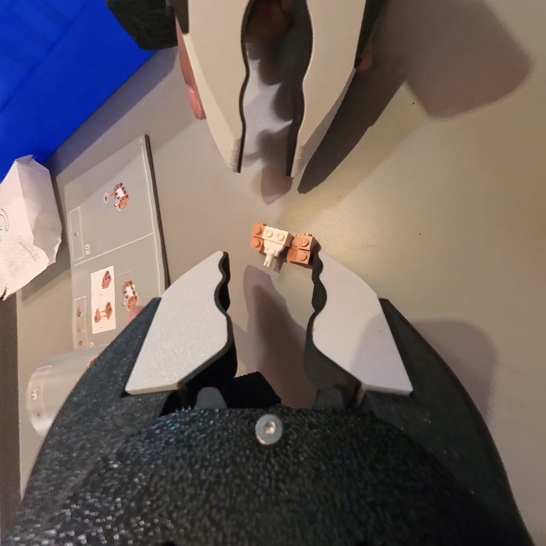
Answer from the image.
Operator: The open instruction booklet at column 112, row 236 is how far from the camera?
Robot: 21.9 cm
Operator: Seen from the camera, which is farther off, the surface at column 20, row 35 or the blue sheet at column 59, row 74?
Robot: the blue sheet at column 59, row 74
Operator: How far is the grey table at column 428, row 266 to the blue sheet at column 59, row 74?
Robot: 33.1 cm
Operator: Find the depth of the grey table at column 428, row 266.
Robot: 12.3 cm
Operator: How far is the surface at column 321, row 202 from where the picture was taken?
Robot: 14.8 cm
